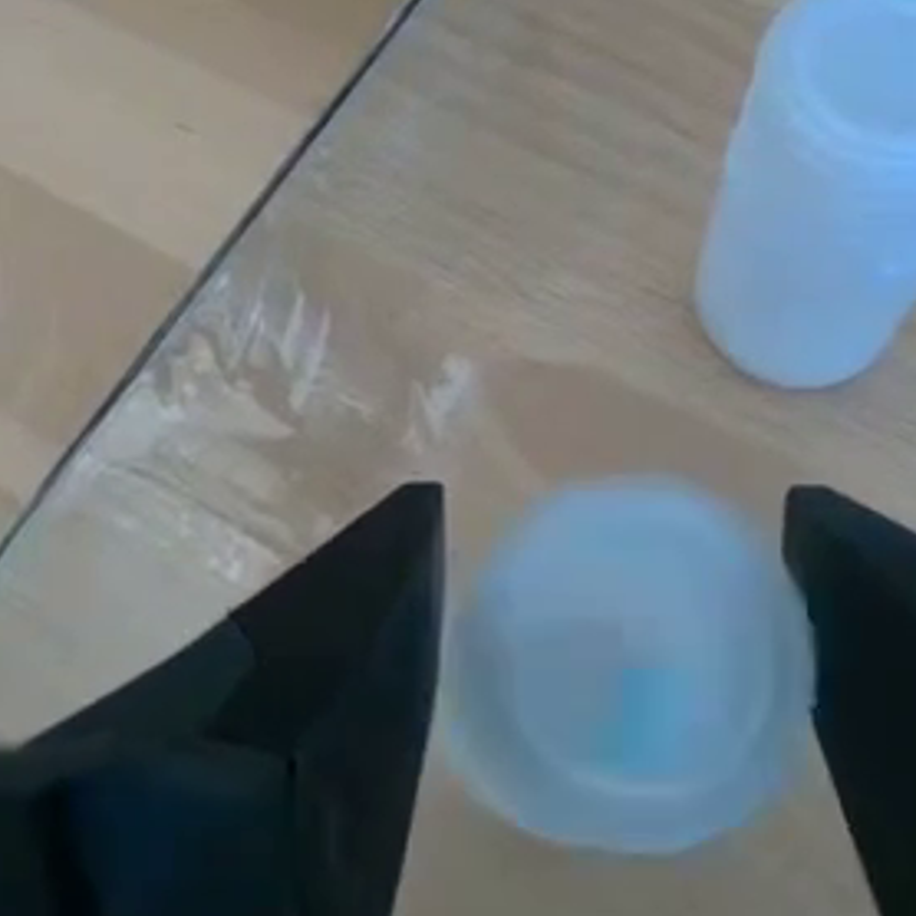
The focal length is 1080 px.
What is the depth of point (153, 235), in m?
0.242
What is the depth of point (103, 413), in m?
0.177
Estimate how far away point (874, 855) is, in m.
0.089
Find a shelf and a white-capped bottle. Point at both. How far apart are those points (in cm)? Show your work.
Shelf: pixel (449, 268), depth ≈ 18.5 cm
White-capped bottle: pixel (624, 663), depth ≈ 9.0 cm
Offset in the image plane ≈ 4.6 cm
Depth offset = 18.5 − 9.0 = 9.5 cm
Distance = √(offset in the image plane² + depth offset²) = √(4.6² + 9.5²) = 10.6 cm
